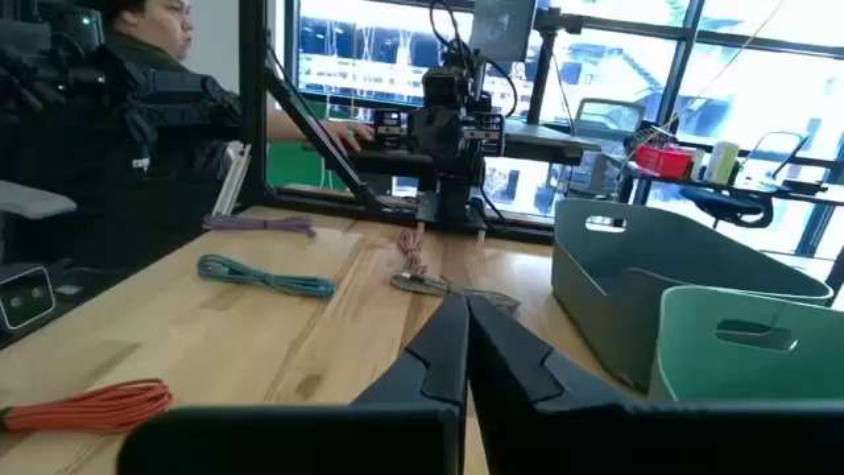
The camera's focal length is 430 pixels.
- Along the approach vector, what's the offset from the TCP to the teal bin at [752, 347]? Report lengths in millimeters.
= 188
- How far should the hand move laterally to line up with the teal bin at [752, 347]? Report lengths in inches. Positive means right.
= 9.6
